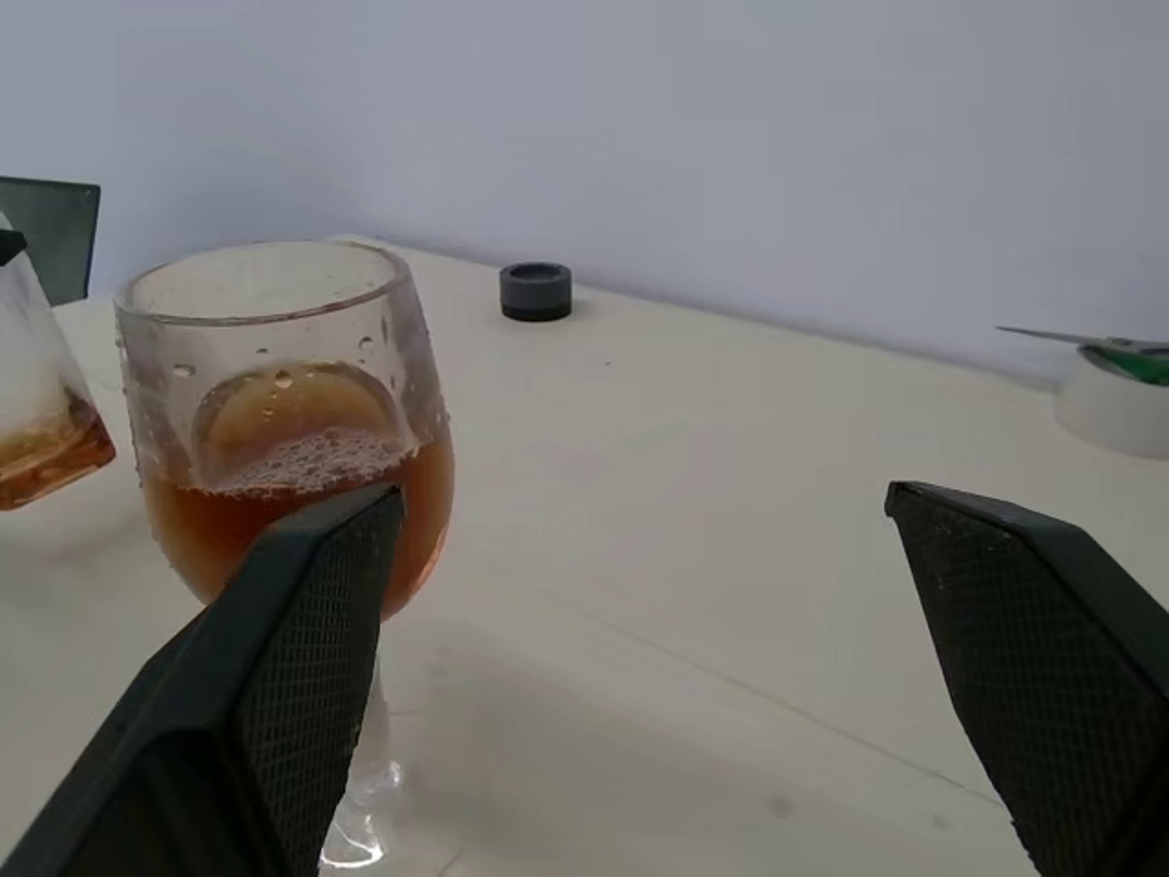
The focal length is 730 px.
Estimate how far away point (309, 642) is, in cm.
7.0
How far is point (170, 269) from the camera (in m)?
0.15
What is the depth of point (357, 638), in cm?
8.3
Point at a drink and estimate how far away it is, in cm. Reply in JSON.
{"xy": [289, 433], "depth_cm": 14.6}
